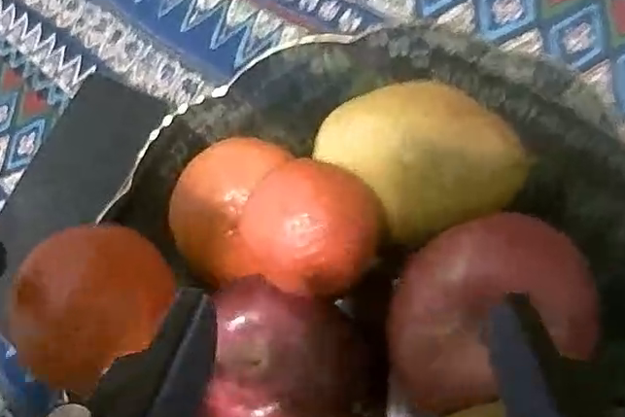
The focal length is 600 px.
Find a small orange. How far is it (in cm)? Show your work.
Position in the image: (313, 222)
Endpoints: (258, 184), (365, 271)
Apparent size = √((365 - 258)² + (271 - 184)²) = 138 px
True size ≈ 4.5 cm
Distance = focal length · true size / apparent size = 600 · 4.5 / 138 = 19.6 cm
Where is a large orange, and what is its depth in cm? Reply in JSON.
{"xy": [91, 296], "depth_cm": 18.3}
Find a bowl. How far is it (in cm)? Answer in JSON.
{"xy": [594, 187], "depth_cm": 20.3}
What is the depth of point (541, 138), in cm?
21.8
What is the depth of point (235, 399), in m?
0.187
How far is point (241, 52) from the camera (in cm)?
32.1
